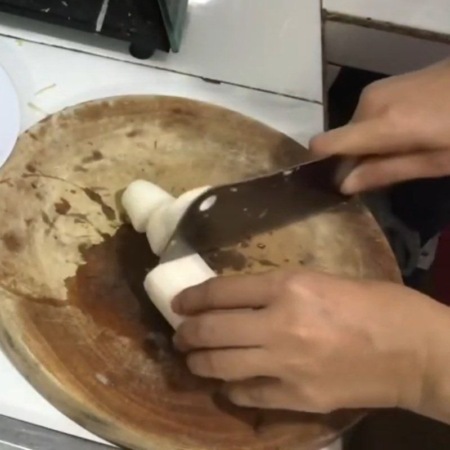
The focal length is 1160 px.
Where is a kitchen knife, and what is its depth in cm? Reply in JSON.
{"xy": [262, 203], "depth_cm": 80.2}
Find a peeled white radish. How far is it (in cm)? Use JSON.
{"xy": [159, 234], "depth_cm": 79.1}
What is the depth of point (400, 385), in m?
0.72
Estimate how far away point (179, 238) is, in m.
0.77
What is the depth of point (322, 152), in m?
0.80
